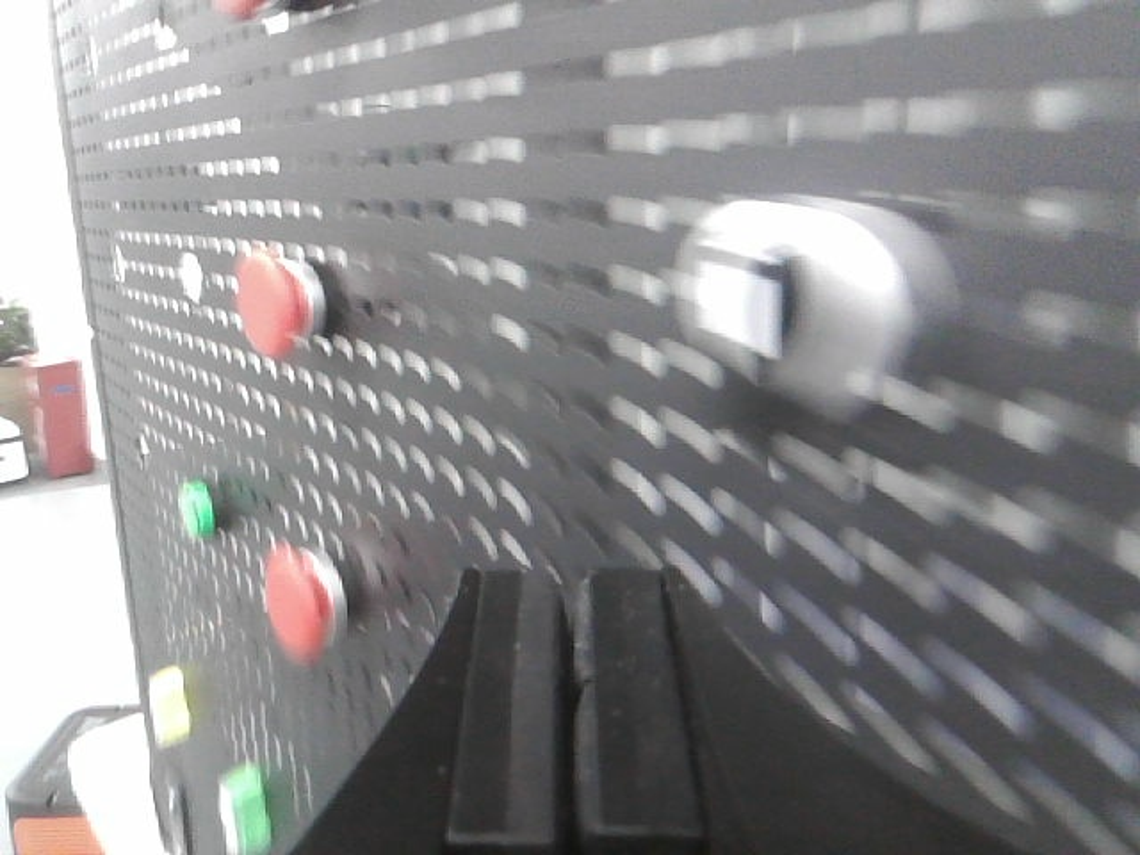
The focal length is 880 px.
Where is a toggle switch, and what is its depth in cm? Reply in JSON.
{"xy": [811, 303], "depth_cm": 15.4}
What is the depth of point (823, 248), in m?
0.158
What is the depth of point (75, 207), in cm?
57.9
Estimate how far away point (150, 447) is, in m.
0.533
